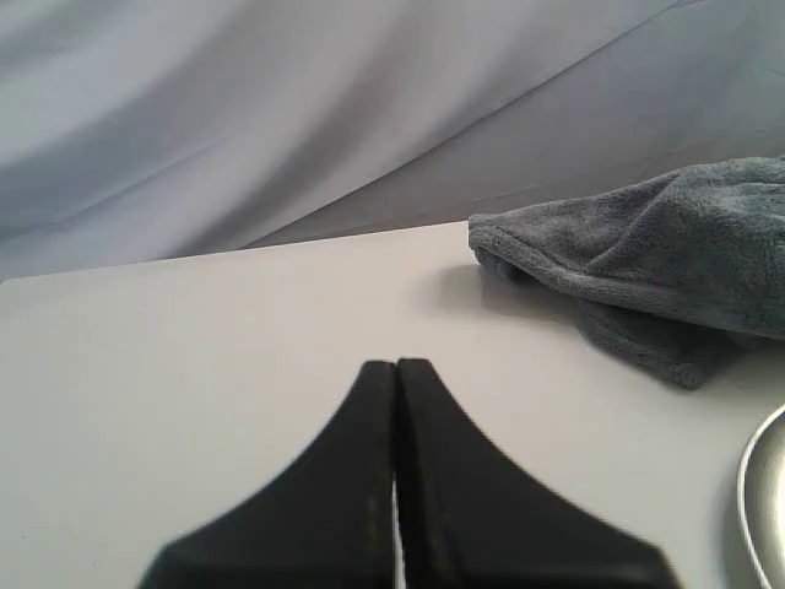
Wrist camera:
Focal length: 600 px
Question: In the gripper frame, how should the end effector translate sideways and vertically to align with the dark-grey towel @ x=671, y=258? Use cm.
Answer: Shift 19.8 centimeters right and 7.4 centimeters down.

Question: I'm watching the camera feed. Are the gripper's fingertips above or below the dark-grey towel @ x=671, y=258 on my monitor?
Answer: In the frame, the gripper's fingertips are below the dark-grey towel @ x=671, y=258.

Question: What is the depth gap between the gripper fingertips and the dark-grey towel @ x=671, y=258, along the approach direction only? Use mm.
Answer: 307 millimeters along the approach axis.

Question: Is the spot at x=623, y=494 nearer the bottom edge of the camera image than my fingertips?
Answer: Yes.

